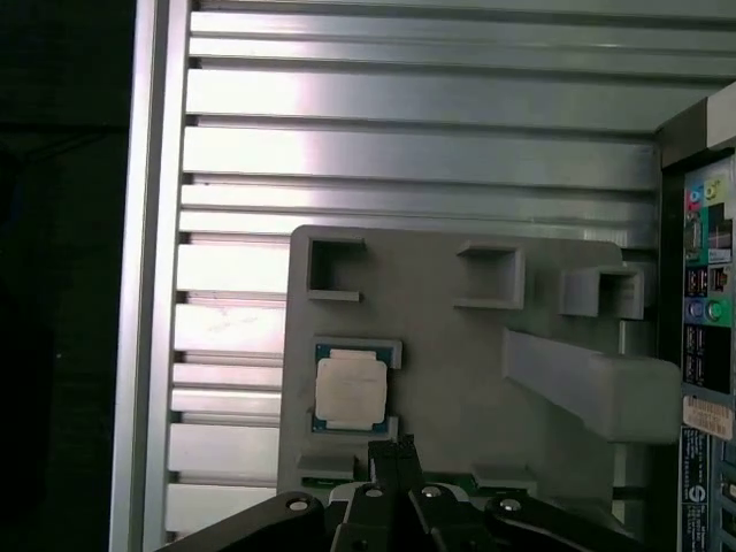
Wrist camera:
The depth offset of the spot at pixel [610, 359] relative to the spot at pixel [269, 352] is -5.6 in.
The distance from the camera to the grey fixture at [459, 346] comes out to 11.7 in.
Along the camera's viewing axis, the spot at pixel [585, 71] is 12.1 in out.
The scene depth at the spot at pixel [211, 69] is 12.2 in.
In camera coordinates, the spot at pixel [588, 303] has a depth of 10.4 in.
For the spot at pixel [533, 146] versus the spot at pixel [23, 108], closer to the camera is the spot at pixel [533, 146].
